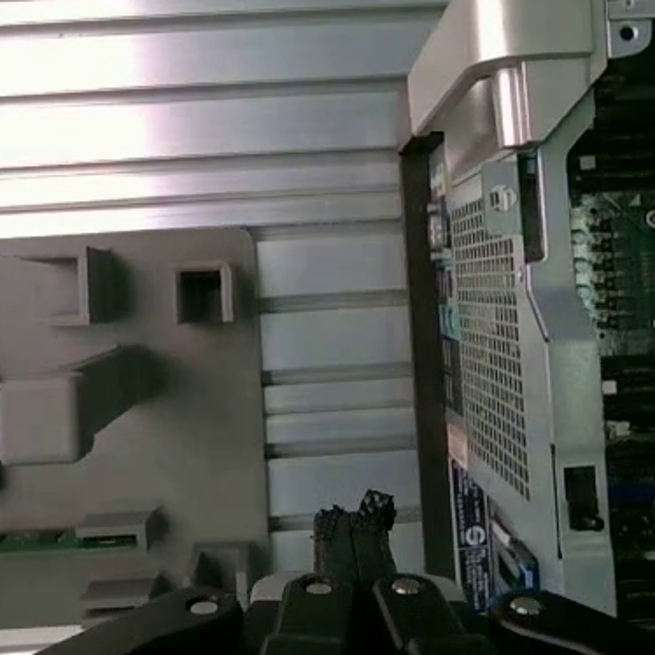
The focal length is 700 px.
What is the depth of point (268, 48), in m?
0.385
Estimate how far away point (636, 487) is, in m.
0.362
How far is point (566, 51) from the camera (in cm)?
21.7
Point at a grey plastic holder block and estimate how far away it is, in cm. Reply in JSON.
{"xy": [51, 415], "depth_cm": 23.4}
